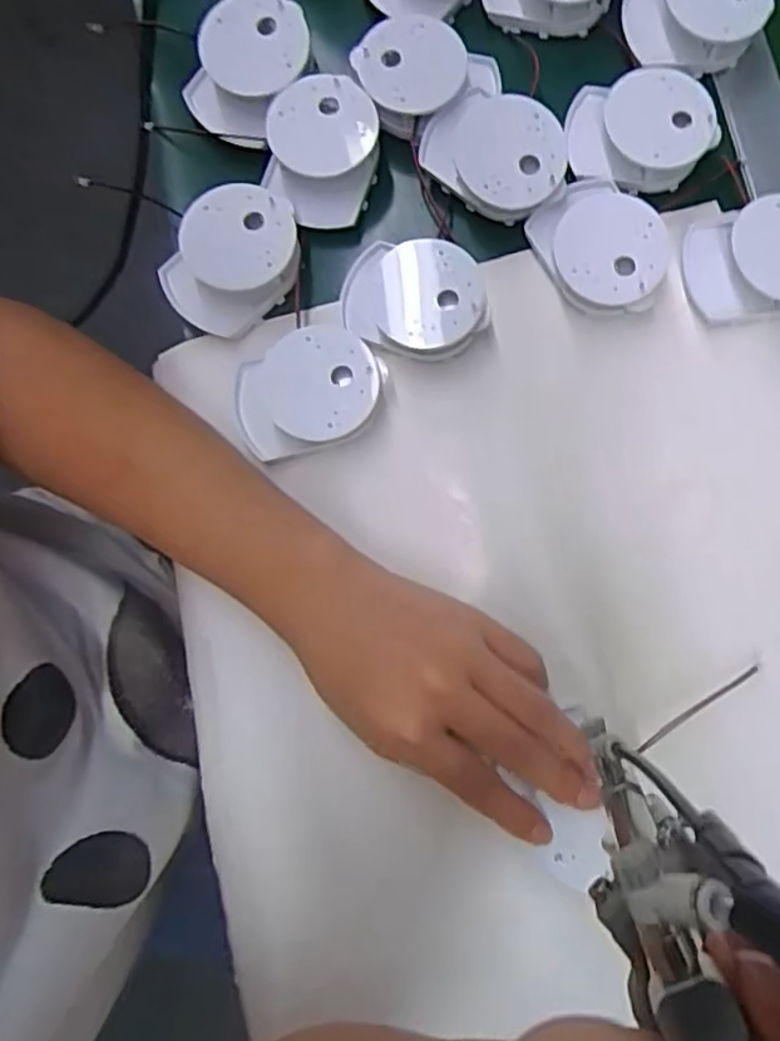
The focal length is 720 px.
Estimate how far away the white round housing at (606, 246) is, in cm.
41.3
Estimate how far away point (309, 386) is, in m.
0.389
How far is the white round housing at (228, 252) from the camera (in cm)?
41.5
